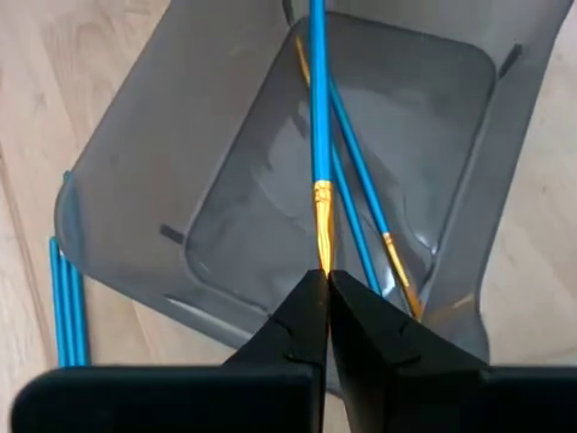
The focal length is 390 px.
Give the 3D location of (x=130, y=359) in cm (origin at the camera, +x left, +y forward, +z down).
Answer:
(7.9, 19.1, 7.1)

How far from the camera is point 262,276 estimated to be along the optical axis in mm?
194

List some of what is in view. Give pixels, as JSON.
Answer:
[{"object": "thin blue brush", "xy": [317, 108]}]

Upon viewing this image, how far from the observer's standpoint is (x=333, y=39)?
0.227 meters

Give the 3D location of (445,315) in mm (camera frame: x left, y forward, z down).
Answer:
(-71, 175, 45)

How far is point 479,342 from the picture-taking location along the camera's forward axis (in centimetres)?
17.0

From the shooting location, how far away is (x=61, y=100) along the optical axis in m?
0.245

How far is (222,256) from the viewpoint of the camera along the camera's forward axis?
199 mm

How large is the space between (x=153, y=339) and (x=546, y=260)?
19.2cm

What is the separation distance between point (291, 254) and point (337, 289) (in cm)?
10.6

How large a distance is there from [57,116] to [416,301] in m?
0.237

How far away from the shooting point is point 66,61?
0.254 m

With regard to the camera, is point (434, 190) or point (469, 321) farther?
point (434, 190)

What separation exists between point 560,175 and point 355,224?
10.3 cm

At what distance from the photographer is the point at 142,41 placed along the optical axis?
9.86 inches

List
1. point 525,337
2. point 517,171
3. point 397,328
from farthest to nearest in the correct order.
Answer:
point 517,171
point 525,337
point 397,328

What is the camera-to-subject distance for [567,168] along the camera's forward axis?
0.189 m

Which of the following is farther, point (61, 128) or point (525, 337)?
point (61, 128)
